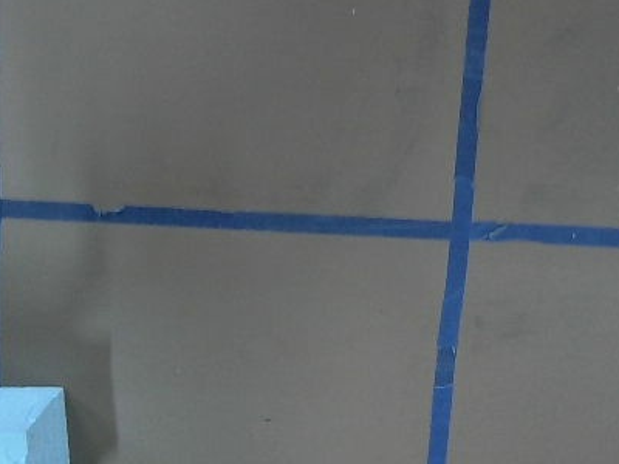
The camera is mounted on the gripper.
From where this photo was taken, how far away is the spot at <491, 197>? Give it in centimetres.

Around 37.4 centimetres.

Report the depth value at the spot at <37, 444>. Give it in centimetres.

Around 34.0 centimetres.

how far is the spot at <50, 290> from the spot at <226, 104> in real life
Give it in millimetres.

Around 136 millimetres.

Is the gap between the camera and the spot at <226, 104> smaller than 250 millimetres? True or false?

False.

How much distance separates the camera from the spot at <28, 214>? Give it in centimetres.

Around 36.7 centimetres.

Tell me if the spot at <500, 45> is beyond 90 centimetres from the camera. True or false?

False.

